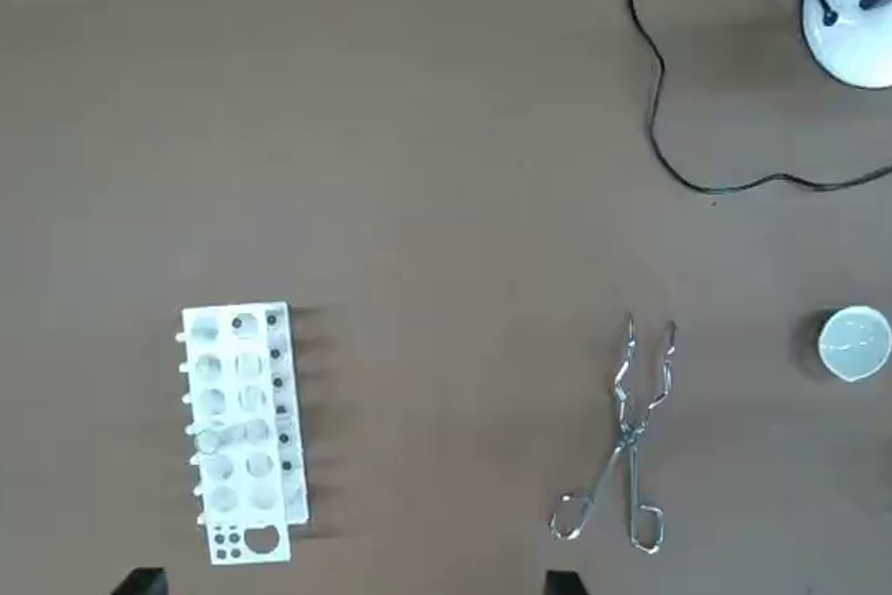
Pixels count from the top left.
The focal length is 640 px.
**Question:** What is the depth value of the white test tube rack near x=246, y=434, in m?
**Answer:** 0.538

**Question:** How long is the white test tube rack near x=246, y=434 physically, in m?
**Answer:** 0.221

